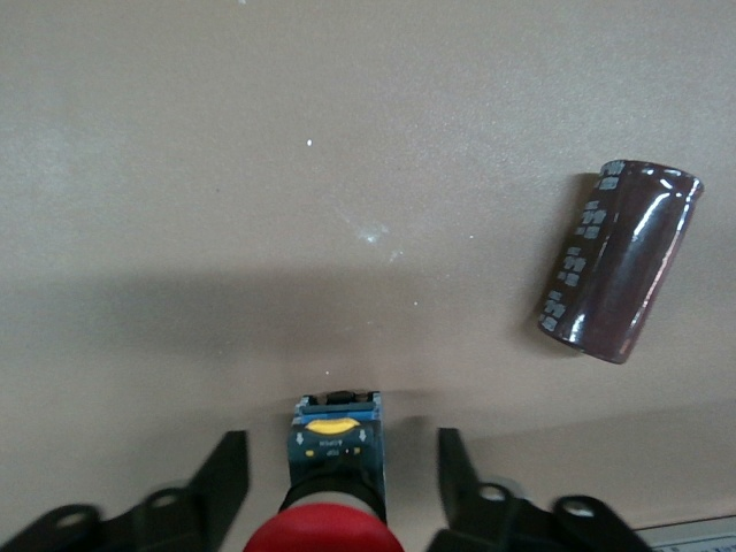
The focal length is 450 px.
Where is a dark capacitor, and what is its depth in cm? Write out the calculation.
Pixel: (614, 261)
Opposite edges: (575, 348), (657, 164)
Size in the image = √((657 - 575)² + (348 - 164)²) = 201 px
Physical size ≈ 6.1 cm
Depth = focal length × physical size / size in the image = 450 × 6.1 / 201 = 13.7 cm
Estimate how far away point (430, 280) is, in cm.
15.9
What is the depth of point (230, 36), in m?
0.15
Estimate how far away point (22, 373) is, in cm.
16.1
